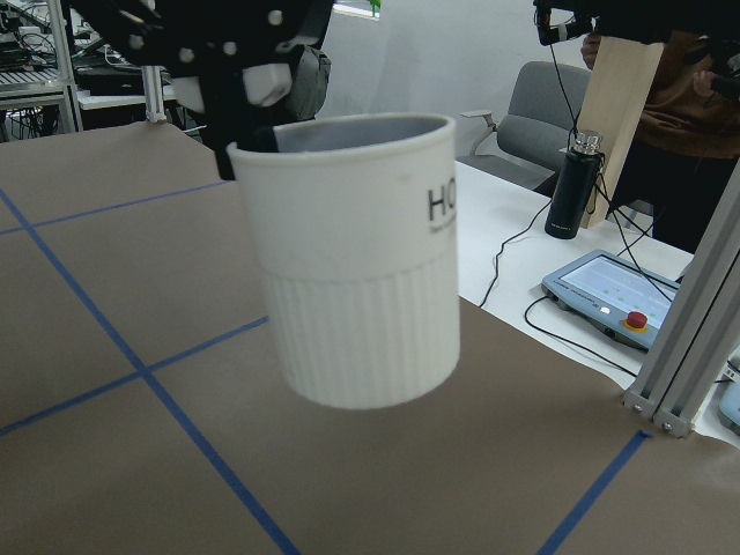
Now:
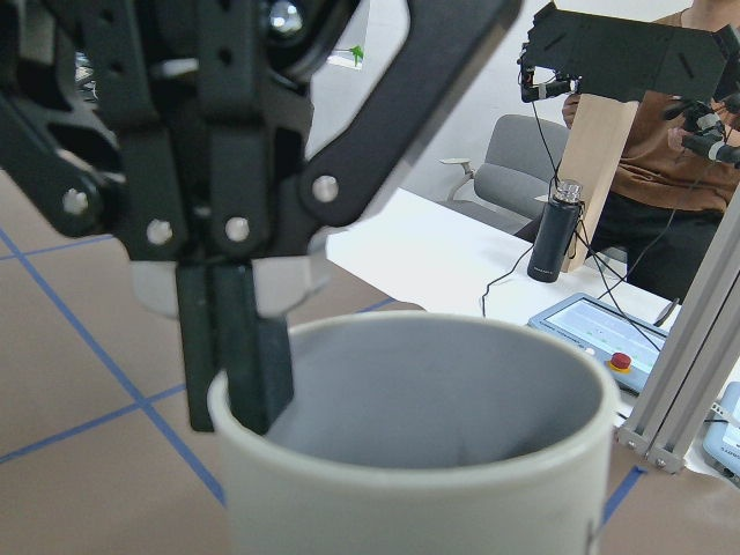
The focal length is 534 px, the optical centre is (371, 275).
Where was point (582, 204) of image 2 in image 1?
[601, 155]
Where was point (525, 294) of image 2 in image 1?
[542, 252]
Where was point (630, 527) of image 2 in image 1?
[630, 492]
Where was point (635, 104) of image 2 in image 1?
[659, 46]
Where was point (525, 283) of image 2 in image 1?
[542, 241]
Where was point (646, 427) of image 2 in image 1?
[653, 389]
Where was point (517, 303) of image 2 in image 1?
[533, 262]
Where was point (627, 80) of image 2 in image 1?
[650, 20]
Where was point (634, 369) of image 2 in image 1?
[650, 328]
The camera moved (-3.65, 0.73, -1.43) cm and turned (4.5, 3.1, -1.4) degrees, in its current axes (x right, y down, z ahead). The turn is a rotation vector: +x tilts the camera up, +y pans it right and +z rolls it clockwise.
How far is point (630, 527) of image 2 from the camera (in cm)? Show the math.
Same point in image 1: (630, 492)
Lens distortion: small
Without the rotation = (630, 492) rotated by (-4.5, -3.1, 1.4) degrees = (598, 543)
Parallax in x = 598 - 630 = -32 px
Pixels from centre = 598 - 371 = 227 px
Depth = (focal length * move right - pixels from centre * move ahead) / parallax = (534 * (-3.65) - 227 * (-1.43)) / (-32) = (-1949.1 - (-324.61)) / (-32) = -1624.49 / (-32) = 50.8 cm
